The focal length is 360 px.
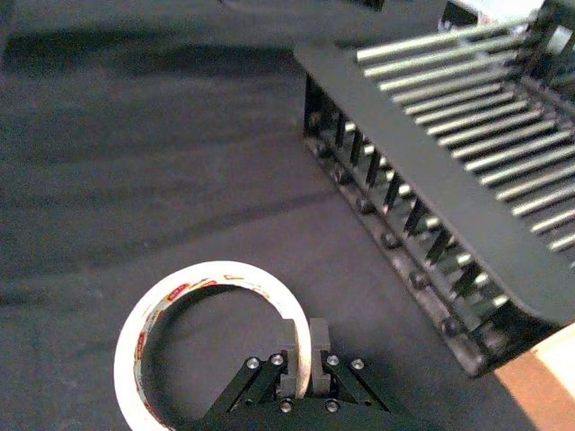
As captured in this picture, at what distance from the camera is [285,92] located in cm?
35.5

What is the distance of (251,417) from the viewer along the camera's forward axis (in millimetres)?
115

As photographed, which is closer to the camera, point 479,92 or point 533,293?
point 533,293

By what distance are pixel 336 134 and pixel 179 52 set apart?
0.856ft

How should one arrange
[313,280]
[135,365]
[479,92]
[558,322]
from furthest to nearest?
[479,92]
[313,280]
[135,365]
[558,322]

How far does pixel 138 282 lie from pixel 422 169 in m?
0.18

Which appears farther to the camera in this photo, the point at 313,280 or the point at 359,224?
the point at 359,224

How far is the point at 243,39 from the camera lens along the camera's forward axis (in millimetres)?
432

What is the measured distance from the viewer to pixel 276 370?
0.15 metres

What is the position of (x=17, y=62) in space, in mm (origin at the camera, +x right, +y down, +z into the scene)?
(-312, -182, 402)

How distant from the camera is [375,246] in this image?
237mm

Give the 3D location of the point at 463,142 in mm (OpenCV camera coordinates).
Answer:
(149, -67, 302)

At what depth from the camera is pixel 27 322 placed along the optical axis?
205mm

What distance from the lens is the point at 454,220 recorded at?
0.14 metres

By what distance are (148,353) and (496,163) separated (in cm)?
28.7

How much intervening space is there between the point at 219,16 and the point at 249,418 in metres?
0.50

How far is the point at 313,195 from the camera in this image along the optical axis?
26.6 centimetres

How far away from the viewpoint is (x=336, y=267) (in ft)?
0.74

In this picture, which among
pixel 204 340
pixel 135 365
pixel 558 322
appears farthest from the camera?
pixel 204 340

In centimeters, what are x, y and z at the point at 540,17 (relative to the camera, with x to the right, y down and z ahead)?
(21.5, -17.4, 30.0)

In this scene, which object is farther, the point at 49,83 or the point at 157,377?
the point at 49,83

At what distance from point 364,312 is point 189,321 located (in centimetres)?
10.2

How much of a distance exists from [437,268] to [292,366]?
0.10 meters
